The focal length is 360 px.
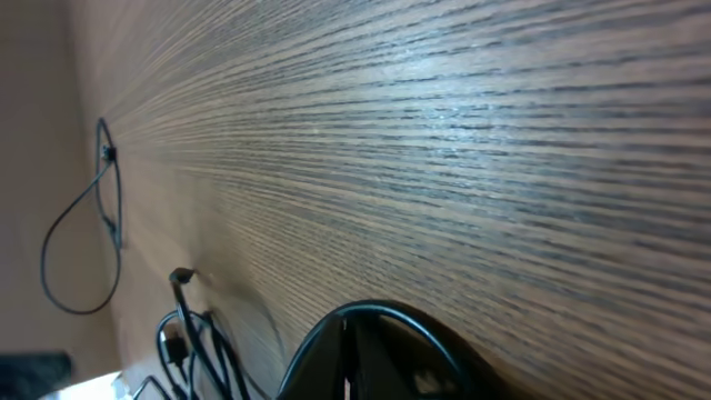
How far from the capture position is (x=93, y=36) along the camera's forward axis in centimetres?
39.3

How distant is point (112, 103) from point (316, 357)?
392 millimetres

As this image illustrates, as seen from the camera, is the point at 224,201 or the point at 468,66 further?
the point at 224,201

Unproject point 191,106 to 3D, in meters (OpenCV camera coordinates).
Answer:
(-0.081, -0.047, 0.180)

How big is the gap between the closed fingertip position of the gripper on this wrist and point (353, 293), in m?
0.010

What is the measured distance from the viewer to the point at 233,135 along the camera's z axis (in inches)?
5.71

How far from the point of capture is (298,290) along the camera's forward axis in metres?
0.123

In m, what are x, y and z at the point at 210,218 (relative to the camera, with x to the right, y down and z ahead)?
(-0.071, 0.010, 0.181)

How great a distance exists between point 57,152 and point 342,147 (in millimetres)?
760

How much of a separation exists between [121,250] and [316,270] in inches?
17.79

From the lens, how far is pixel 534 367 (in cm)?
6.3

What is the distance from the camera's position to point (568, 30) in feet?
0.171

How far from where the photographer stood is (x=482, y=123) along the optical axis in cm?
6.4

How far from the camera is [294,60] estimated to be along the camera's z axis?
0.347 feet

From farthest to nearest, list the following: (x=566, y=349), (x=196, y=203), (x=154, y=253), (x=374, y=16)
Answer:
(x=154, y=253) > (x=196, y=203) > (x=374, y=16) > (x=566, y=349)

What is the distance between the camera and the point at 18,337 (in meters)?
0.647

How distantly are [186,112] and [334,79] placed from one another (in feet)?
0.413

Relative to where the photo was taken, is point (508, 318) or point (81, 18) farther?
point (81, 18)

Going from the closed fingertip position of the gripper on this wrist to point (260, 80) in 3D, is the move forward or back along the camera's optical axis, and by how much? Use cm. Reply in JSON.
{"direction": "forward", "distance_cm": 2.8}

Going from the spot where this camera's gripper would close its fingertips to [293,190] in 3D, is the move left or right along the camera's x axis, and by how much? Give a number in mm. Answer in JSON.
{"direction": "left", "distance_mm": 19}

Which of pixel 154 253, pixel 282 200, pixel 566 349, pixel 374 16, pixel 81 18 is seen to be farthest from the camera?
pixel 81 18

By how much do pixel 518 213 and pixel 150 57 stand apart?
9.64 inches

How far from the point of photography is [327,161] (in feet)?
0.330

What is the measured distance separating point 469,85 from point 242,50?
0.312 feet

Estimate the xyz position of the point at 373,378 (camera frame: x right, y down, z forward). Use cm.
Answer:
(0.4, 3.0, 6.1)

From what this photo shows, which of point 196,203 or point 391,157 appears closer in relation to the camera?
point 391,157

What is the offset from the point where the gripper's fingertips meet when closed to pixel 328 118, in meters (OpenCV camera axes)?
(-0.006, -0.057, 0.003)
